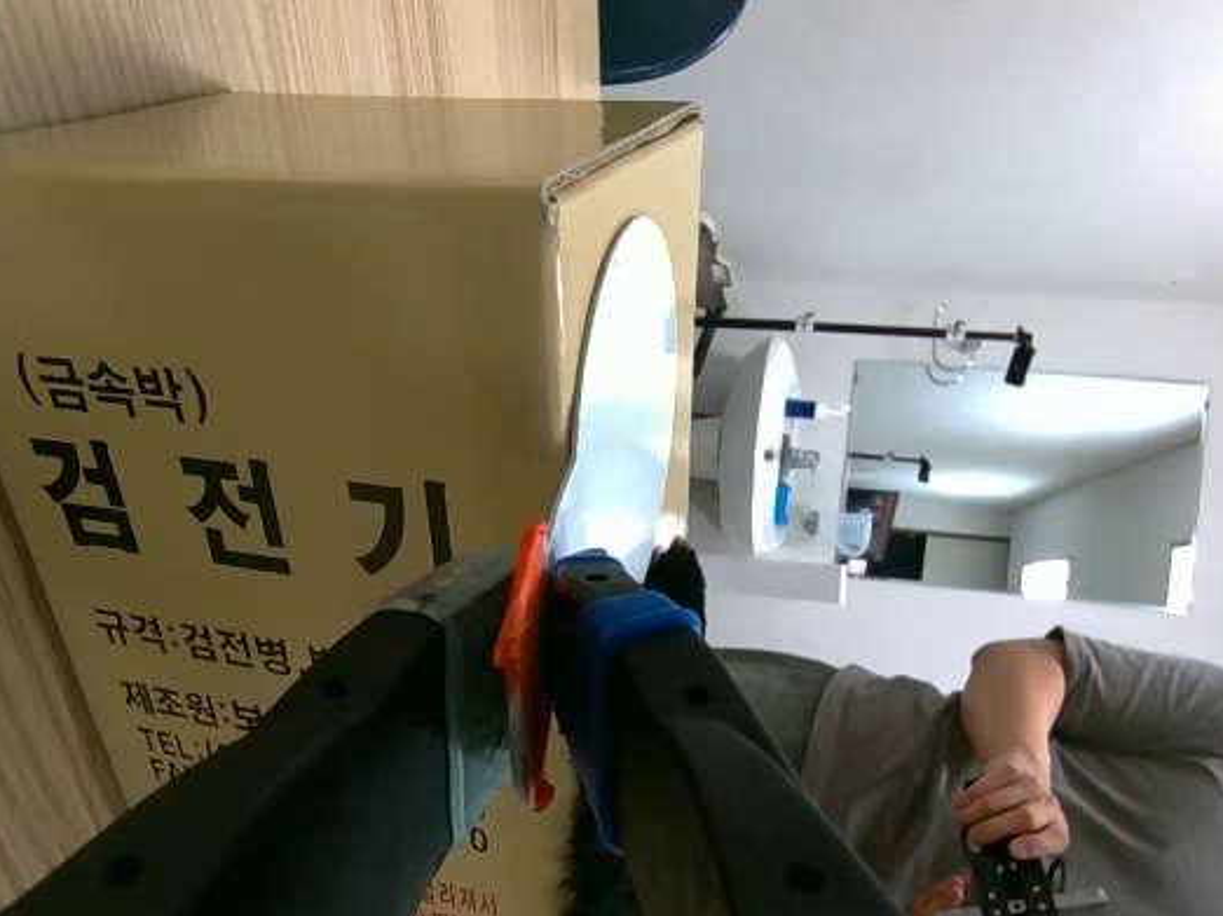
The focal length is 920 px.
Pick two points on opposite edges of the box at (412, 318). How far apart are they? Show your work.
True size ~ 13.4 cm
Opposite edges: (2, 483), (696, 205)
Size in pixels = sqrt((696 - 2)**2 + (483 - 205)**2) = 748 px
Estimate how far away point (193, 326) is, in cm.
12.5
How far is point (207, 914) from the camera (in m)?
0.06
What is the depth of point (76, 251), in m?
0.12
